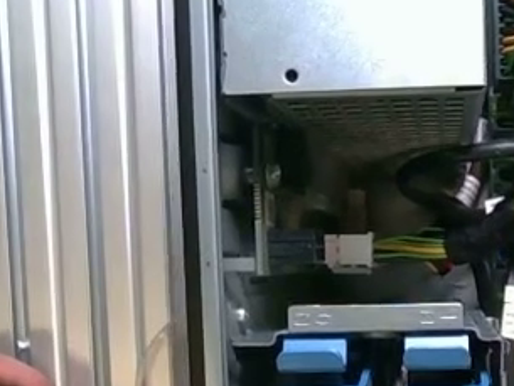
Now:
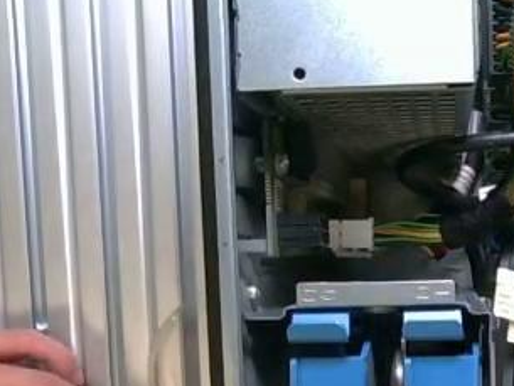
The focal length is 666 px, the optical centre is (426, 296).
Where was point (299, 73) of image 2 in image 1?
[291, 75]
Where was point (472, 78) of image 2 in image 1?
[482, 80]
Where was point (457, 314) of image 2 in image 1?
[464, 340]
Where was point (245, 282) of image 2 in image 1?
[232, 303]
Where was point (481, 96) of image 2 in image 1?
[487, 103]
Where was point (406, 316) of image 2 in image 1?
[408, 342]
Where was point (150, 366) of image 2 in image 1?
out of view
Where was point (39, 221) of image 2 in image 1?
[22, 233]
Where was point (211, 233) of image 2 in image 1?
[193, 251]
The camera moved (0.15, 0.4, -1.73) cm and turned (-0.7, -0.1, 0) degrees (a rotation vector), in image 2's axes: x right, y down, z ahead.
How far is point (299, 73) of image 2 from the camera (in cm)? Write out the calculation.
Match in image 1: (291, 75)
Lens distortion: small
Corrected for the turn = (291, 75) rotated by (0.7, 0.1, 0) degrees = (292, 66)
Disparity in x = 292 - 299 = -7 px, too small to triangulate
Depth by eye ≈ 17.4 cm
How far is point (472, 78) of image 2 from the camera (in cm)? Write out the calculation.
Match in image 1: (482, 80)
Lens distortion: small
Corrected for the turn = (482, 80) rotated by (0.7, 0.1, 0) degrees = (483, 71)
Disparity in x = 483 - 472 = 11 px
Pixels from centre = 483 - 426 = 57 px
Depth = (focal length × move right - pixels from centre × move ahead) / disparity = (666 × 0.15 - 57 × (-1.73)) / 11 = (99.9 - (-98.61)) / 11 = 198.51 / 11 = 18.0 cm
